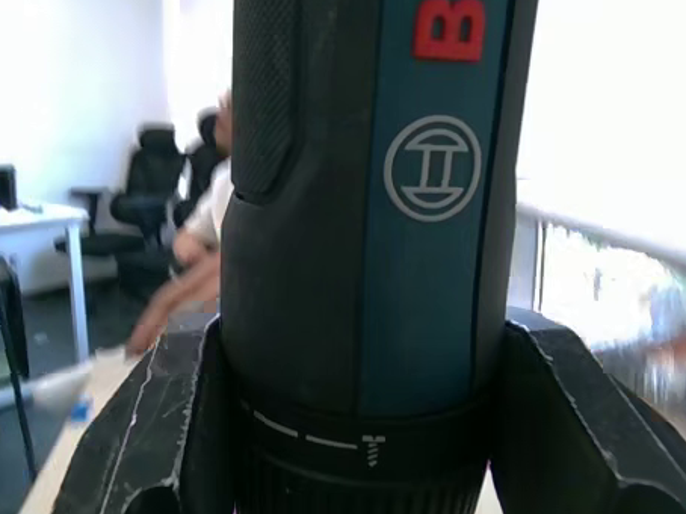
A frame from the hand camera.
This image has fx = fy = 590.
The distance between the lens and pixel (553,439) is 68 millimeters.
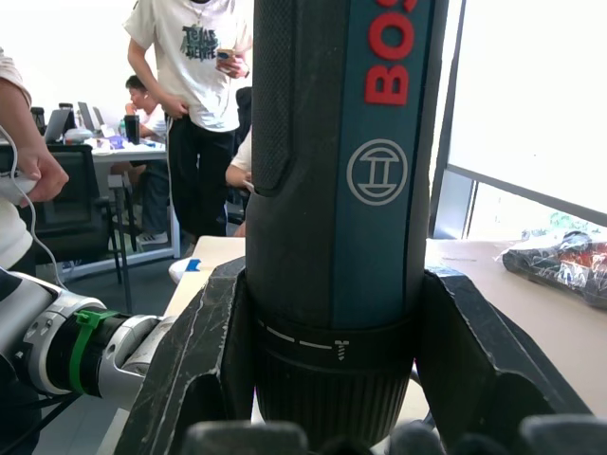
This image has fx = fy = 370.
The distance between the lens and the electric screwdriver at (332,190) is 63 millimeters.
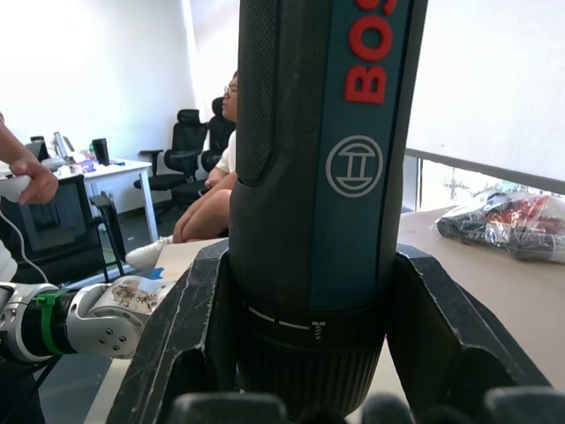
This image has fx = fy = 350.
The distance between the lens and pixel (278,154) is 63 millimeters.
